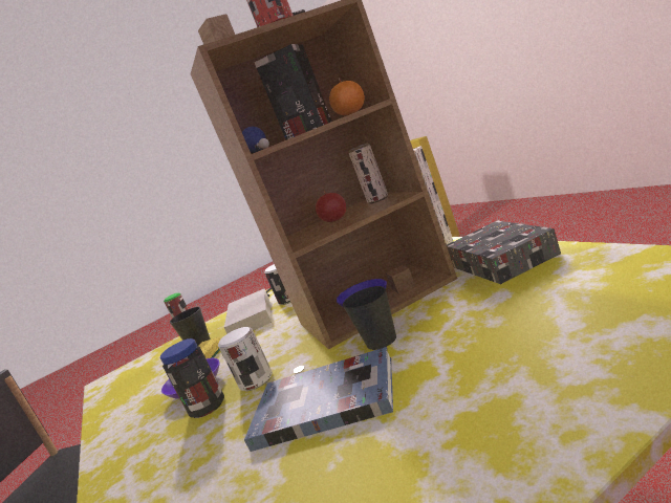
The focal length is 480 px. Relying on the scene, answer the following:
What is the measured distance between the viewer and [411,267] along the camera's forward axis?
1.255 metres

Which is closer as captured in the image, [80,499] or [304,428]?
[304,428]

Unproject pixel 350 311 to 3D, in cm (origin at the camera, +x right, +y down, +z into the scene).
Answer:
(2.9, 11.3, 90.7)

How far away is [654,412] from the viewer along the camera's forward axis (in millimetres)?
538

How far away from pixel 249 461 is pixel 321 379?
180mm

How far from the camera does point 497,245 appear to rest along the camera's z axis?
1034 mm

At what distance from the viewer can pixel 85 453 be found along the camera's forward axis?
987 mm

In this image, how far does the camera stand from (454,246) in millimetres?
1133

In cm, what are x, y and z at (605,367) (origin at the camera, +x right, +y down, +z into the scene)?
(35.6, 15.3, 63.7)

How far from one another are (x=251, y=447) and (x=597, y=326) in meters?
0.565

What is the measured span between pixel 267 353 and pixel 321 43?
0.740 metres

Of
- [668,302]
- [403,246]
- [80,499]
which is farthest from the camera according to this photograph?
[403,246]

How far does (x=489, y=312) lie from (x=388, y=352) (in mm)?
201

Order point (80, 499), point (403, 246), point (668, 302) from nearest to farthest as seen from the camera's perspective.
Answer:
point (668, 302) → point (80, 499) → point (403, 246)

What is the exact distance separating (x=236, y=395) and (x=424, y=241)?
0.544 meters

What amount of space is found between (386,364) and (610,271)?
0.439m

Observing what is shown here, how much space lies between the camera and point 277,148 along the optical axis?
92.9 cm

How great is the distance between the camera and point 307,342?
1.088 meters

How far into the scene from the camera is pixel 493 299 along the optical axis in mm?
941

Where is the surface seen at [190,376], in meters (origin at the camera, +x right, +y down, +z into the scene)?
(-0.275, 0.237, 0.915)

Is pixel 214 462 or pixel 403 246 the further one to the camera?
pixel 403 246

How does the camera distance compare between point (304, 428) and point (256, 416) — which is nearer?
point (304, 428)

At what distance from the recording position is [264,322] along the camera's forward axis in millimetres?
1301
